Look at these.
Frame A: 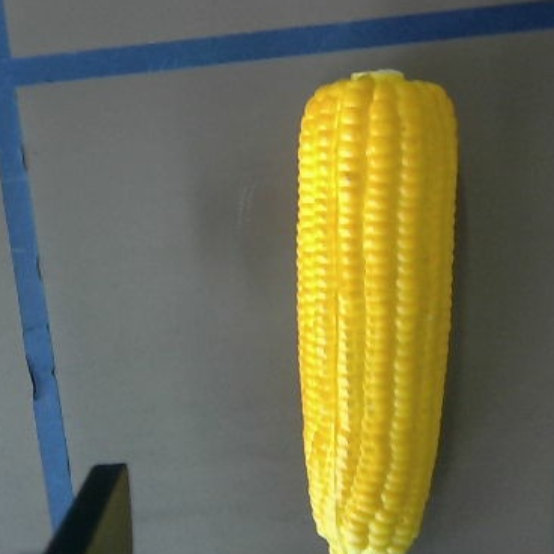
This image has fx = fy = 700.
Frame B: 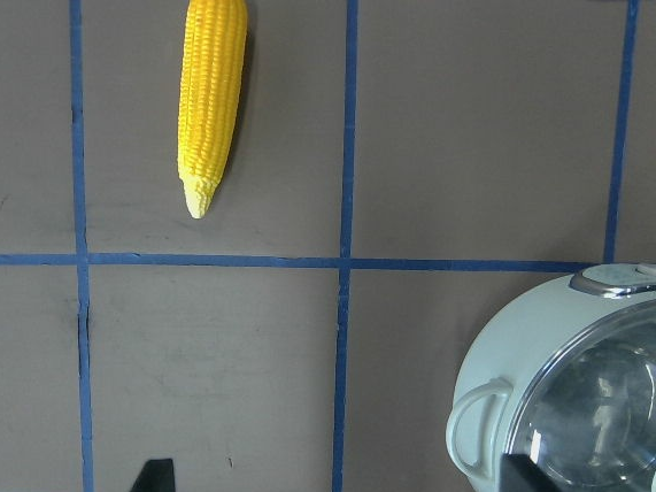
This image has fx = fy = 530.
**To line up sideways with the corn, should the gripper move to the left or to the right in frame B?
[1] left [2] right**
1

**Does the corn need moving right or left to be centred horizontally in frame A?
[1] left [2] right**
1

